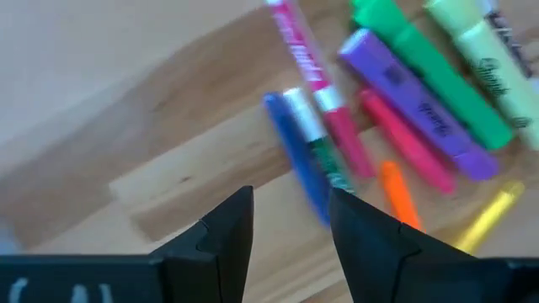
Asked which side of the red marker at (287, 16) the orange marker at (397, 193) is on, which answer would be a lie, right or left?
Left.
If the picture were rotated 90 degrees clockwise, would the orange marker at (397, 193) appear above or below the red marker at (287, 16)?
Below.
